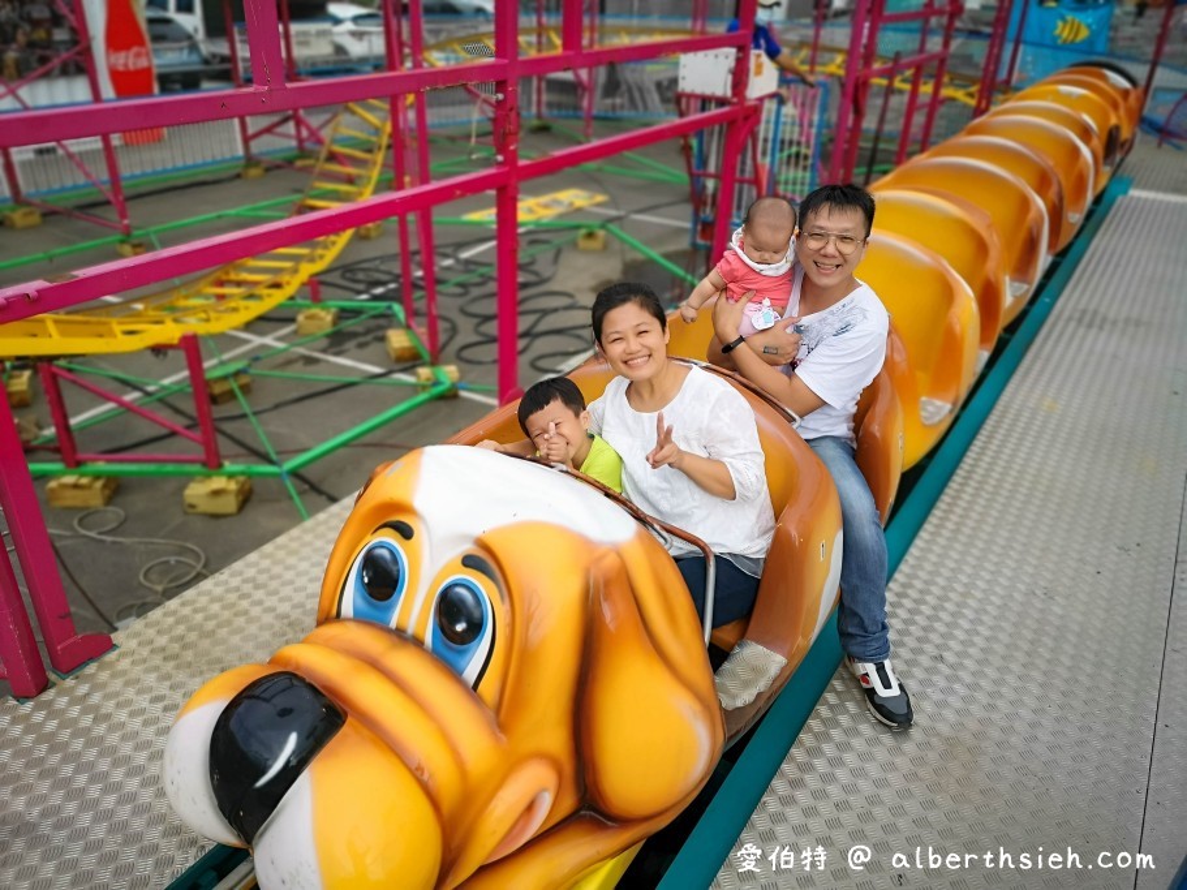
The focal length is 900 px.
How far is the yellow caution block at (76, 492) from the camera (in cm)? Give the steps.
Endpoints: (45, 491), (115, 491)
Physical size ≈ 32.8 cm
Apparent size = 115 - 45 = 70 px
Distance = focal length · physical size / apparent size = 900 · 32.8 / 70 = 421.7 cm
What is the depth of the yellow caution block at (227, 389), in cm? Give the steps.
Endpoints: (208, 392), (252, 381)
Physical size ≈ 26.3 cm
Apparent size = √((252 - 208)² + (392 - 381)²) = 45 px
Distance = focal length · physical size / apparent size = 900 · 26.3 / 45 = 526.0 cm
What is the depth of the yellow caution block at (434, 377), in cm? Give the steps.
Endpoints: (414, 377), (460, 377)
Physical size ≈ 26.6 cm
Apparent size = 460 - 414 = 46 px
Distance = focal length · physical size / apparent size = 900 · 26.6 / 46 = 520.4 cm
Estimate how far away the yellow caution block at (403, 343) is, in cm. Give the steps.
Endpoints: (385, 345), (416, 345)
Physical size ≈ 19.8 cm
Apparent size = 416 - 385 = 31 px
Distance = focal length · physical size / apparent size = 900 · 19.8 / 31 = 574.8 cm
